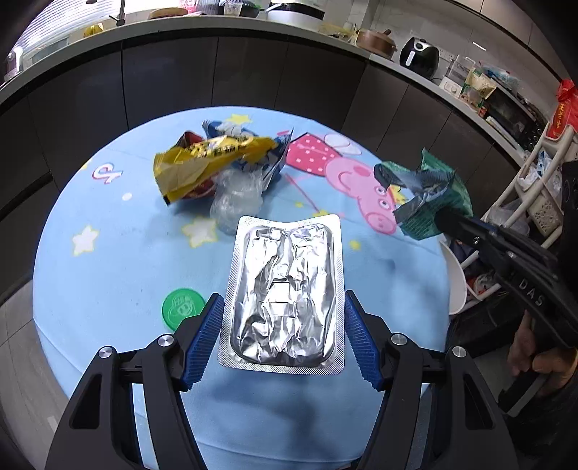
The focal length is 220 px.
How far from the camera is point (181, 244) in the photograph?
19.2 cm

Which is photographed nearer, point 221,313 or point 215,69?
point 221,313

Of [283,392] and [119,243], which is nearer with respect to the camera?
[283,392]

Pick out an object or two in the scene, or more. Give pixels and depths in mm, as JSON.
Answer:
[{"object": "green round lid", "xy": [182, 307], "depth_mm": 151}, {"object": "yellow wrapper", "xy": [206, 163], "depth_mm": 177}, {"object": "flat silver foil pack", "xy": [285, 293], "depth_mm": 114}, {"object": "round blue table", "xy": [108, 260], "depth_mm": 162}, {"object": "blue wrapper", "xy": [279, 153], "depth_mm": 238}]

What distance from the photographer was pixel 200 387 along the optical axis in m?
0.125

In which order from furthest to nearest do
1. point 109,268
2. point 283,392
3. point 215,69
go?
point 215,69
point 109,268
point 283,392

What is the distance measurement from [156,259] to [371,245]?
22.3 cm

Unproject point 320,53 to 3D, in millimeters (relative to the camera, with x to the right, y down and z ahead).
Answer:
(184, -941, 791)

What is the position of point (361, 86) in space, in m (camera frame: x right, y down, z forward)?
(0.516, -1.033, 1.137)

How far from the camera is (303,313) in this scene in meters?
0.107

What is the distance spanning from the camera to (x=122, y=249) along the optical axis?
0.566 ft

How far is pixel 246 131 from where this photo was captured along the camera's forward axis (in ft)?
0.713

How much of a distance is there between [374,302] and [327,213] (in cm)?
11.4

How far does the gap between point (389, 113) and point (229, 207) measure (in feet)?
4.581

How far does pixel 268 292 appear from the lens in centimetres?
11.5

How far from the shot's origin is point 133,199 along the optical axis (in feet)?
0.684

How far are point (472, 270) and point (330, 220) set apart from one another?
1.037 meters

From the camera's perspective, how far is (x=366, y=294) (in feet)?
0.655
